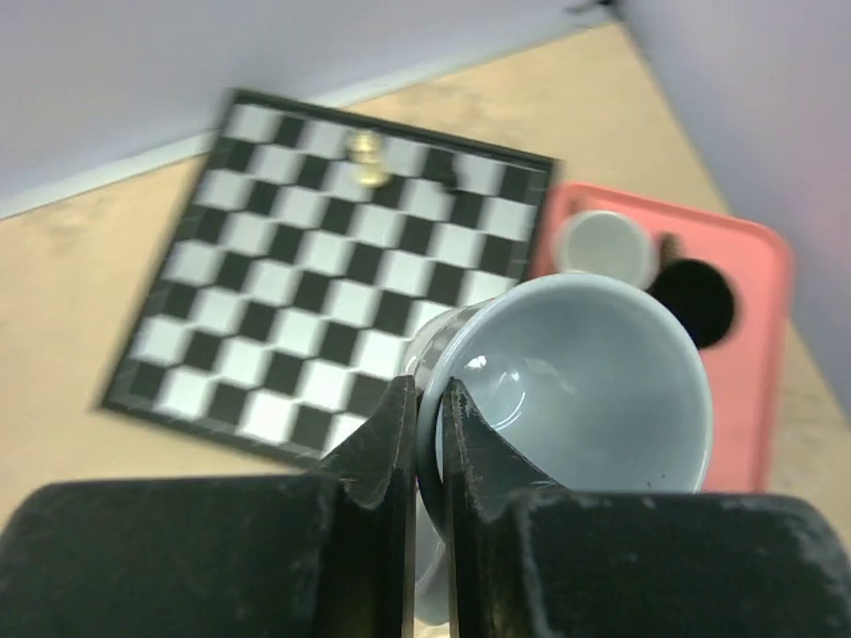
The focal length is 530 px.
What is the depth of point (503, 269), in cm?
44.3
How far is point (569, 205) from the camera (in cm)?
47.3
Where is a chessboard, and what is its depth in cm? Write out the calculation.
Pixel: (299, 275)
Edge pixels: (279, 458), (377, 120)
Size in the image = √((377 − 279)² + (458 − 120)²) = 352 px
Real size ≈ 31.0 cm
Distance = focal length × real size ÷ size in the image = 530 × 31.0 ÷ 352 = 46.7 cm
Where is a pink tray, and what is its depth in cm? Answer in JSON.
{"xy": [751, 255], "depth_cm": 46.1}
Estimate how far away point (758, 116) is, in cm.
43.4
